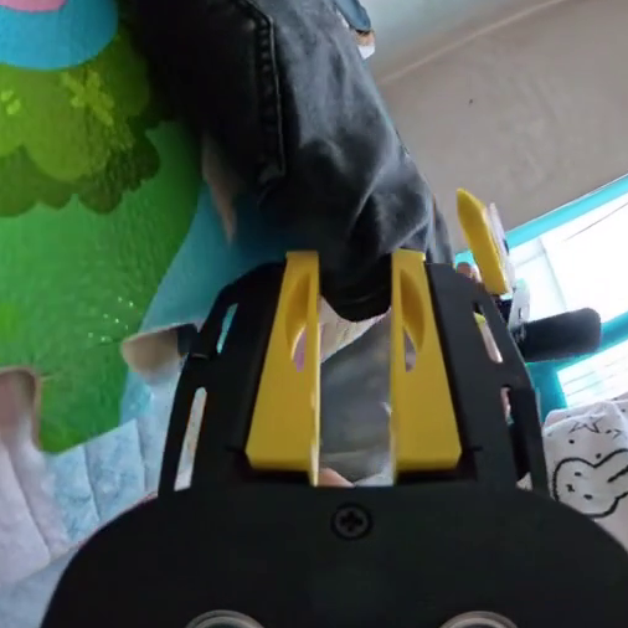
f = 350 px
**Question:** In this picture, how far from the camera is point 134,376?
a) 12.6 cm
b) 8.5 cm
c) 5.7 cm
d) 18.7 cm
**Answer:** a

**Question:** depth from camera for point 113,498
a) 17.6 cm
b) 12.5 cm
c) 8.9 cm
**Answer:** b

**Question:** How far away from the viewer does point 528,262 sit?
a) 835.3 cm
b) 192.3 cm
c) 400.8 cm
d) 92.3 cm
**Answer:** b

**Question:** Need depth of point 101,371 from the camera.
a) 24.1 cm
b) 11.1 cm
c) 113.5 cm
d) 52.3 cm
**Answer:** b

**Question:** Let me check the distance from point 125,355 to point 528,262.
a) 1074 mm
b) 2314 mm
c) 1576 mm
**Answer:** b

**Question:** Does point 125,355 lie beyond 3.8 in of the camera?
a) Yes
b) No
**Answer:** a

